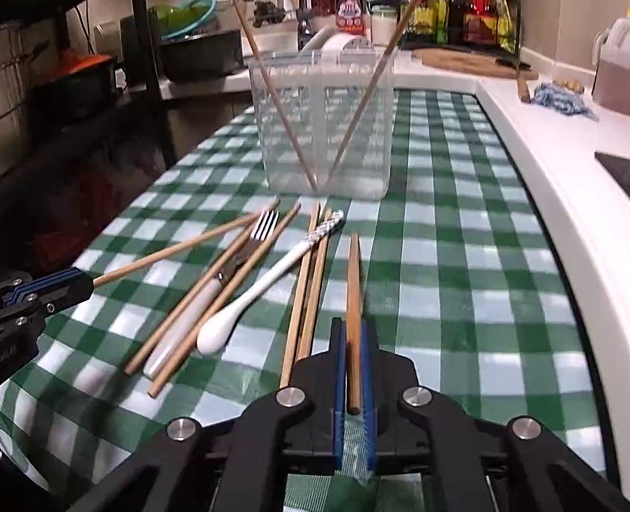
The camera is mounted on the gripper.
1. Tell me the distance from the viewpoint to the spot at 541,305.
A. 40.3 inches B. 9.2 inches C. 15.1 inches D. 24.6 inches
B.
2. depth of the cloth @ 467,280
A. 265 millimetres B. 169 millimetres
A.
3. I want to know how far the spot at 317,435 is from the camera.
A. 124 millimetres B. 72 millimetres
B.
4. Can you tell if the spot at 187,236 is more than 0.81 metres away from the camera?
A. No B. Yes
A.
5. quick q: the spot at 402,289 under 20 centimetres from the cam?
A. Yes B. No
B.
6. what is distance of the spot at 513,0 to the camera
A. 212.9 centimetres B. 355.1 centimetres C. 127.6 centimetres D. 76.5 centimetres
D.
